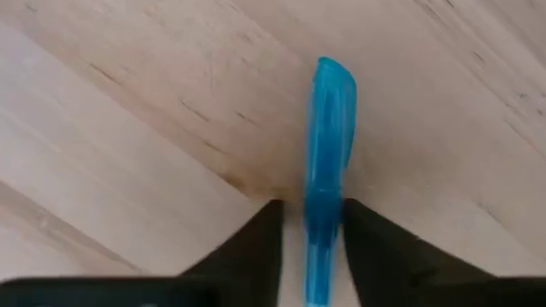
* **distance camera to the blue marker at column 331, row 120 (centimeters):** 9.4
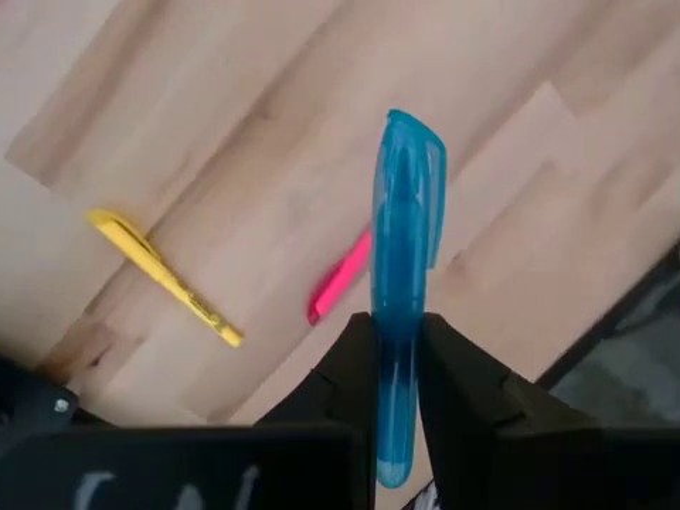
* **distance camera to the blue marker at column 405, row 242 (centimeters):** 10.0
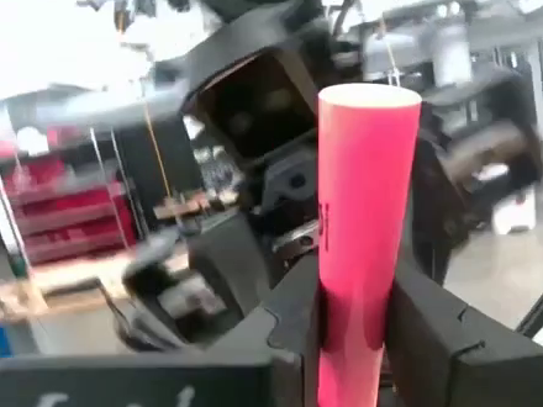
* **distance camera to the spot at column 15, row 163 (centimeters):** 470.5
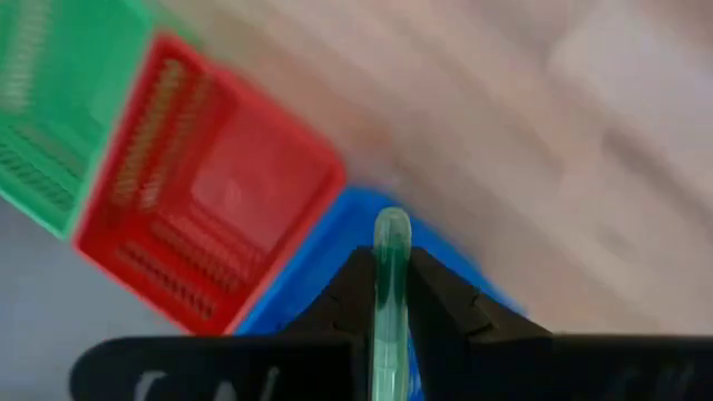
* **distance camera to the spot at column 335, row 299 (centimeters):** 7.2
